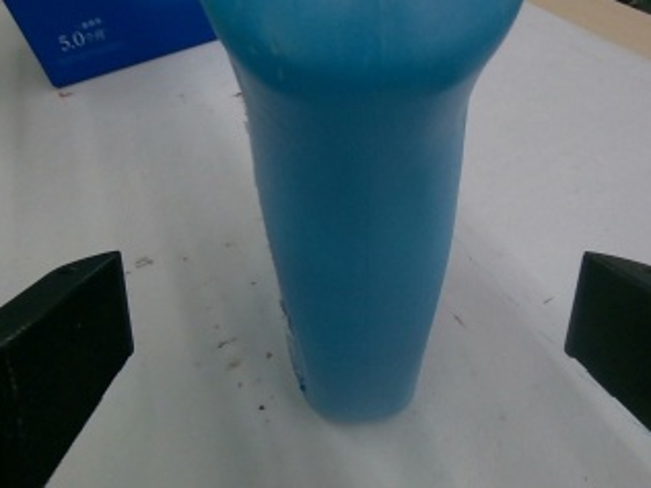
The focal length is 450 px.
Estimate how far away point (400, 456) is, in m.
0.157
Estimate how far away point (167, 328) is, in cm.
19.8
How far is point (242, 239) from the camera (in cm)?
22.7
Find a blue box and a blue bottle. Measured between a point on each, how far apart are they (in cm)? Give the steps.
Blue box: pixel (93, 31), depth ≈ 31.9 cm
Blue bottle: pixel (357, 64), depth ≈ 5.8 cm
Gap in the image plane ≈ 20.3 cm
Depth gap = 31.9 - 5.8 = 26.1 cm
Straight-line distance = sqrt(gap in the image plane^2 + depth gap^2) = sqrt(20.3^2 + 26.1^2) = 33.1 cm
